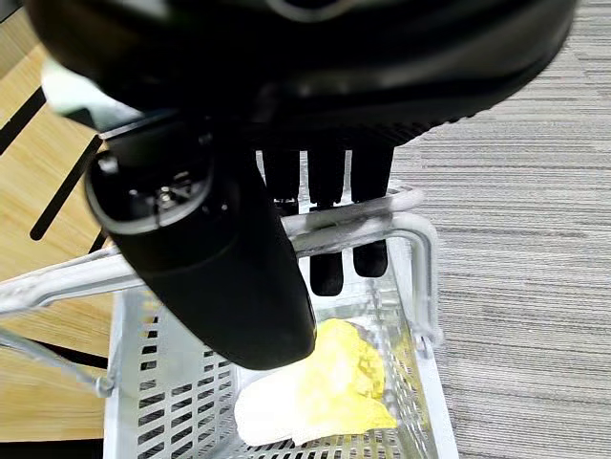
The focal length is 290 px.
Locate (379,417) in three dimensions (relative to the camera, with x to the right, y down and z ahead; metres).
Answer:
(0.076, 0.178, 0.288)

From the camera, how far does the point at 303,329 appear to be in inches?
3.26

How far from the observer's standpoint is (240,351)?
7.9 cm

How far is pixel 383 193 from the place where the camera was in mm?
111

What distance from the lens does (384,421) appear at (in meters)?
0.287

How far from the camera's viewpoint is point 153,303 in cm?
28.6

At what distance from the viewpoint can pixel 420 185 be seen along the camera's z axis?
77.4 cm

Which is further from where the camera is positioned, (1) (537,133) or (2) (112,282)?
(1) (537,133)

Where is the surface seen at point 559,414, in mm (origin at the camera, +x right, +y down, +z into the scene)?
(439, 300, 485)

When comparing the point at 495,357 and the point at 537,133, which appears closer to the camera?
the point at 495,357

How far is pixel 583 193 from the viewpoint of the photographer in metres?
0.690

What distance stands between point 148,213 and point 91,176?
0.053 ft

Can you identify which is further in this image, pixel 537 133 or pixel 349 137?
pixel 537 133

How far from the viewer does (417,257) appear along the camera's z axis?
0.381ft

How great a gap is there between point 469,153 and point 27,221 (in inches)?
37.15

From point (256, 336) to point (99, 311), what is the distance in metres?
0.520

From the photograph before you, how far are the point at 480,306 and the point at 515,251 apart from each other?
0.163 meters
